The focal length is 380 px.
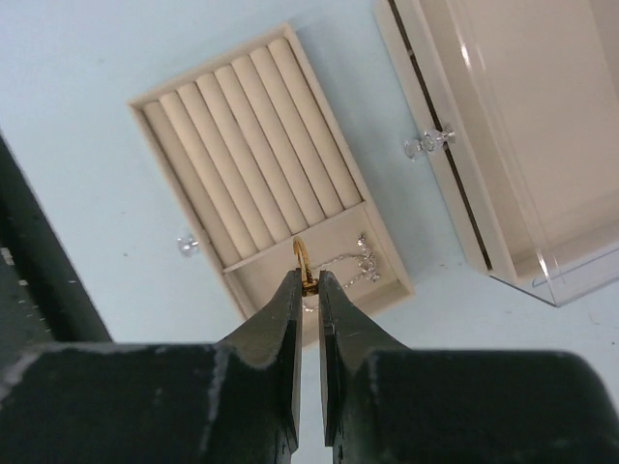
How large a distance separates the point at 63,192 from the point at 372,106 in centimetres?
25.9

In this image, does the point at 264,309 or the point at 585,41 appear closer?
the point at 264,309

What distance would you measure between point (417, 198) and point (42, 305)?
1.066ft

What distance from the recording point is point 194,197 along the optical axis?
0.962 ft

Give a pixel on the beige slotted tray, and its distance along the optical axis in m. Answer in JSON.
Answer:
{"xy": [242, 145], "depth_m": 0.290}

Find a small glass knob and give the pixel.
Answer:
[427,145]

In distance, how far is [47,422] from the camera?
0.030m

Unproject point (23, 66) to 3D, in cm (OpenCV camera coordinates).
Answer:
(-22.3, -12.9, 28.8)

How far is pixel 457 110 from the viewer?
0.804 ft

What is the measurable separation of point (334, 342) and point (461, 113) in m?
0.216

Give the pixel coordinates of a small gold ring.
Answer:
(301, 257)

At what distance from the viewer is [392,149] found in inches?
12.20

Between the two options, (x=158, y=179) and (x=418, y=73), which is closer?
(x=418, y=73)

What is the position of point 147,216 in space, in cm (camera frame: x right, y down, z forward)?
(-13.5, -1.5, 30.6)

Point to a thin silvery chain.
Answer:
(354,263)

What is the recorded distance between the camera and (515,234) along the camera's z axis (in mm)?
274

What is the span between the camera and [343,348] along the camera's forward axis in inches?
2.92

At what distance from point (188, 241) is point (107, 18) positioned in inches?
7.11

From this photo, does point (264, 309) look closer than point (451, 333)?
Yes

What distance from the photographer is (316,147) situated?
293 mm

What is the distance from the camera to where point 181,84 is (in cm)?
27.8
